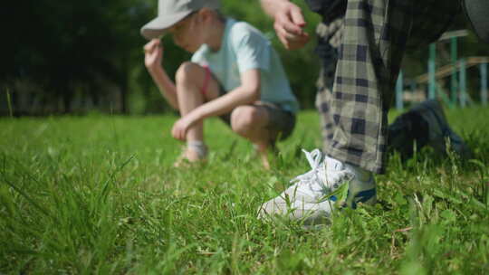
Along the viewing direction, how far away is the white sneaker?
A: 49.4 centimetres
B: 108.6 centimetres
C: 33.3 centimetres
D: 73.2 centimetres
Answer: B
